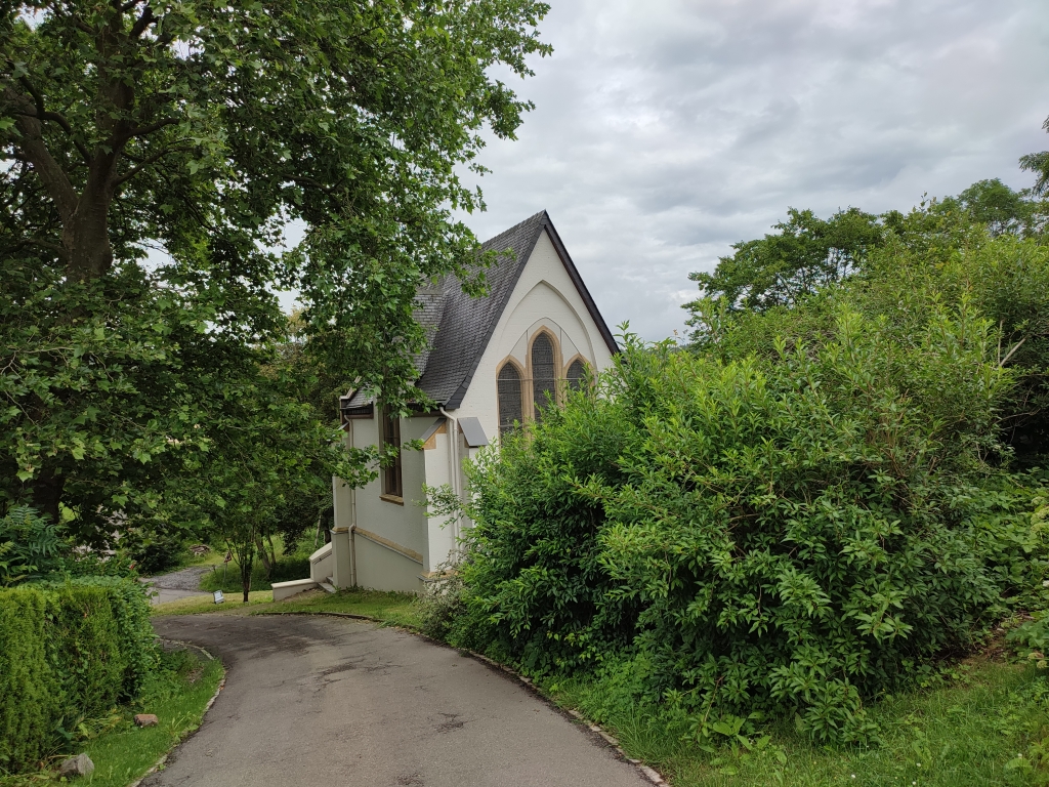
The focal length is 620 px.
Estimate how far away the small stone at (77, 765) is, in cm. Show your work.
Edges: (59, 772), (93, 763)
Real size ≈ 32.1 cm
Size in pixels = √((93 − 59)² + (772 − 763)²) = 35 px
Distance = focal length × real size ÷ size in pixels = 620 × 32.1 ÷ 35 = 568.6 cm
